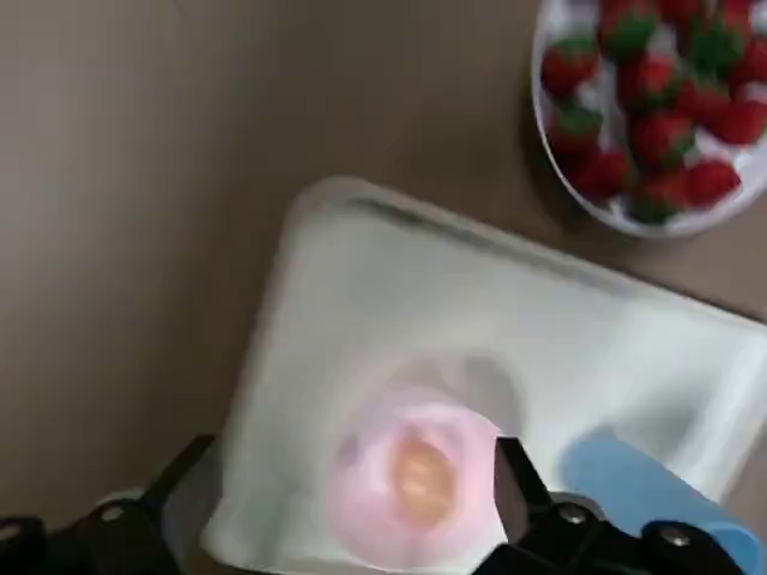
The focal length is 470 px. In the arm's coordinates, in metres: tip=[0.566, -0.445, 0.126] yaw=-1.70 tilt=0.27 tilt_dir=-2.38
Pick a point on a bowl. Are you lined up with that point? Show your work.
Bowl: pixel (396, 504)
Spot straight below the gripper: (329, 317)
Error right in the image ≈ 0.038 m
Error up in the image ≈ -0.131 m
Image right, in the arm's axes = (cos(yaw), sin(yaw)) = (cos(-1.70), sin(-1.70)) = (-0.129, -0.992)
Image up, in the arm's axes = (-sin(yaw), cos(yaw)) = (0.992, -0.129)
Move = error right × image right + error up × image up = 0.038 × (-0.129, -0.992) + (-0.131) × (0.992, -0.129) = (-0.135, -0.021) m
Target = tip + move = (0.566, -0.445) + (-0.135, -0.021) = (0.431, -0.466) m
Length of the move = √((-0.135)² + (-0.021)²) = 0.137 m
Lined up (within 0.02 m)? 0.137 ≥ 0.02, so no
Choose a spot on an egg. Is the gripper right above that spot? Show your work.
Egg: pixel (420, 476)
Spot straight below the gripper: (329, 317)
Error right in the image ≈ 0.055 m
Error up in the image ≈ -0.112 m
Image right, in the arm's axes = (cos(yaw), sin(yaw)) = (cos(-1.70), sin(-1.70)) = (-0.129, -0.992)
Image up, in the arm's axes = (-sin(yaw), cos(yaw)) = (0.992, -0.129)
Move = error right × image right + error up × image up = 0.055 × (-0.129, -0.992) + (-0.112) × (0.992, -0.129) = (-0.118, -0.040) m
Target = tip + move = (0.566, -0.445) + (-0.118, -0.040) = (0.448, -0.485) m
Length of the move = √((-0.118)² + (-0.040)²) = 0.125 m
Lined up (within 0.02 m)? 0.125 ≥ 0.02, so no
